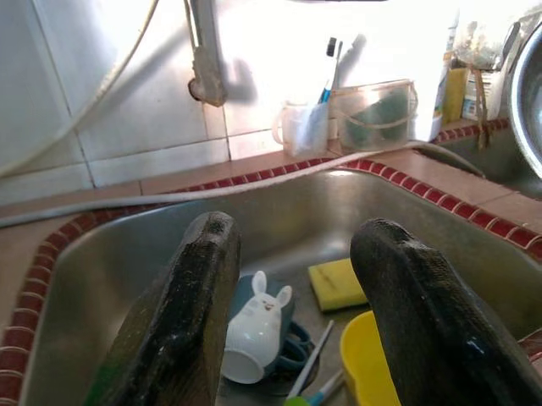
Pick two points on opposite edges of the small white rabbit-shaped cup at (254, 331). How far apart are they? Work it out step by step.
True span ~ 10.9 cm
Edge pixels: (243, 383), (266, 280)
Span in the image = sqrt((266 - 243)**2 + (383 - 280)**2) = 106 px
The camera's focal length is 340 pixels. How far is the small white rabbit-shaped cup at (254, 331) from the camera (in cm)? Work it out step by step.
Distance = focal length * true span / span in the image = 340 * 10.9 / 106 = 35.0 cm
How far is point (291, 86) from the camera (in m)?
0.521
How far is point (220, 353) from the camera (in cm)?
7.4
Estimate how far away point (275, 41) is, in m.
0.485
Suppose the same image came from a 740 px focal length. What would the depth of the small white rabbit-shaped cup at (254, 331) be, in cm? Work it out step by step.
Distance = focal length * true span / span in the image = 740 * 10.9 / 106 = 76.1 cm
